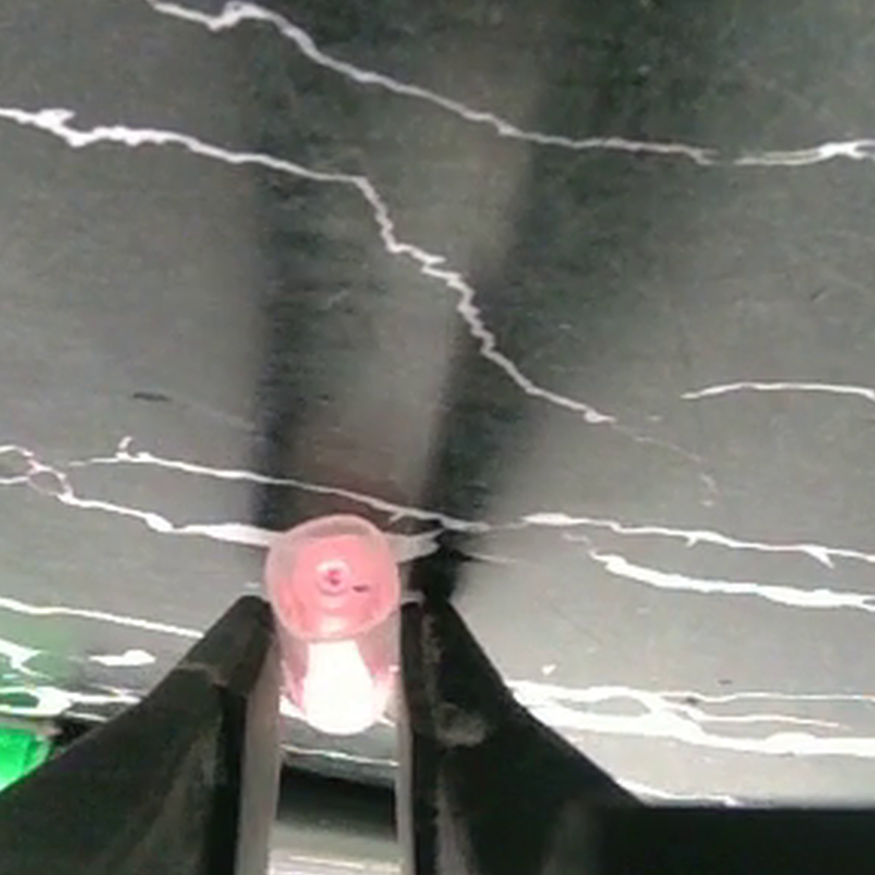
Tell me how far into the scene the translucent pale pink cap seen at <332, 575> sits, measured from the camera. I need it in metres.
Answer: Its depth is about 0.131 m.
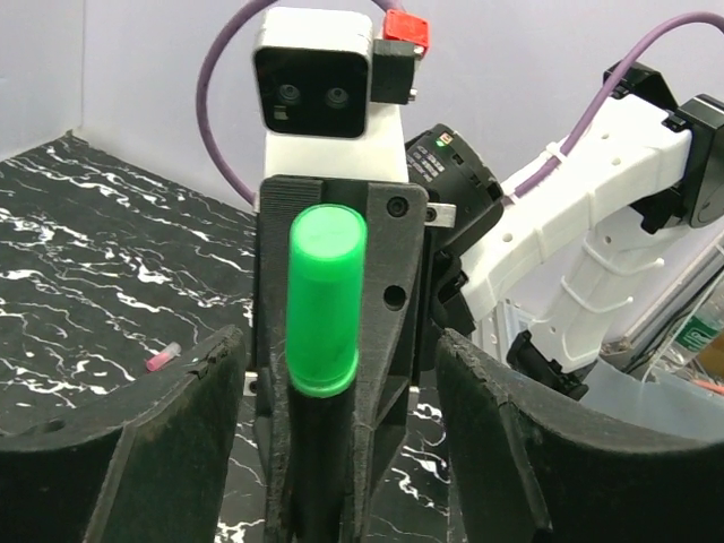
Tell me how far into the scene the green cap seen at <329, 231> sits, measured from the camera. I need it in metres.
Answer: Its depth is about 0.093 m.
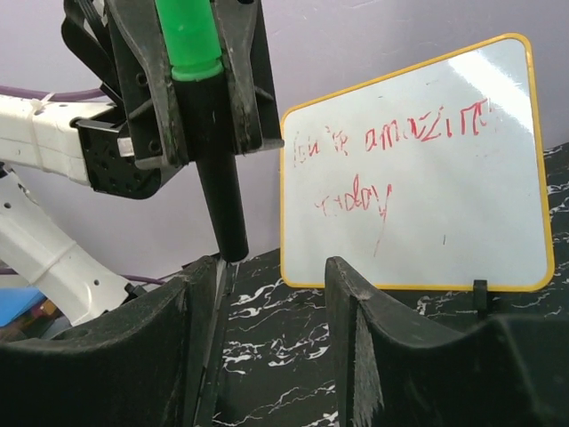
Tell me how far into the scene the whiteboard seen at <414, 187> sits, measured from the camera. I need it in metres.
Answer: Its depth is about 0.467 m.
